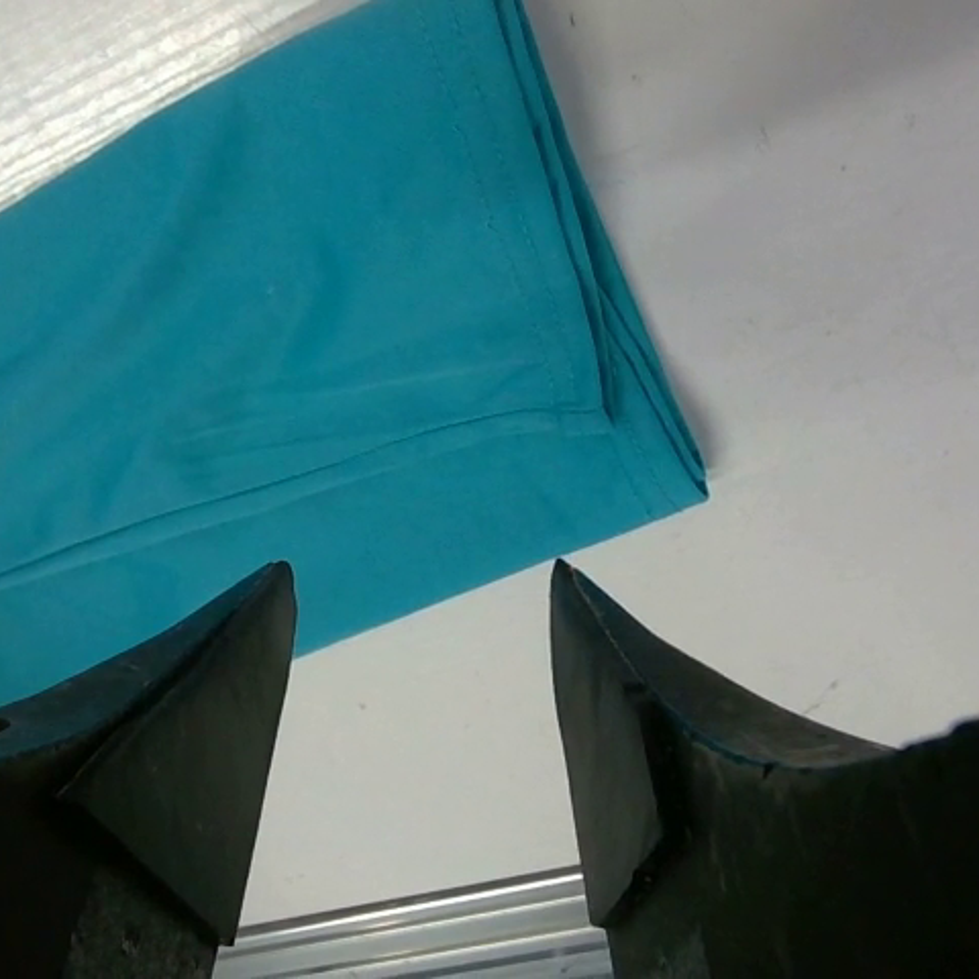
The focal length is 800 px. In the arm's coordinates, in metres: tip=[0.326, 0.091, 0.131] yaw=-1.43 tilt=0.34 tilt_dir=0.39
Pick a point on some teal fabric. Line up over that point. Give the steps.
Teal fabric: at (319, 325)
Going straight down, the gripper lands at: (466, 350)
Gap right in the image: about -0.046 m
Gap up in the image: about 0.006 m
Image right, in the arm's axes = (cos(yaw), sin(yaw)) = (cos(-1.43), sin(-1.43)) = (0.140, -0.990)
Image up, in the arm's axes = (-sin(yaw), cos(yaw)) = (0.990, 0.140)
Move = gap right * image right + gap up * image up = -0.046 * (0.140, -0.990) + 0.006 * (0.990, 0.140) = (-0.001, 0.046) m
Target = tip + move = (0.326, 0.091) + (-0.001, 0.046) = (0.325, 0.137) m
Distance to move = sqrt((-0.001)^2 + 0.046^2) = 0.046 m
Lined up to begin with (within 0.02 m)? 0.046 >= 0.02, so no
